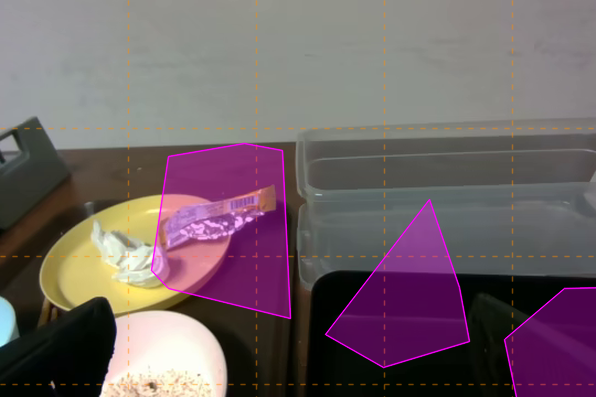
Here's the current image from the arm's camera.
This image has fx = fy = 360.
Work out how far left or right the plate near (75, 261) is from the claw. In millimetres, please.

213 mm left.

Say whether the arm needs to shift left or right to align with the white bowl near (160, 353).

Left.

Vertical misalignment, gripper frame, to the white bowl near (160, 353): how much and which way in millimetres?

138 mm down.

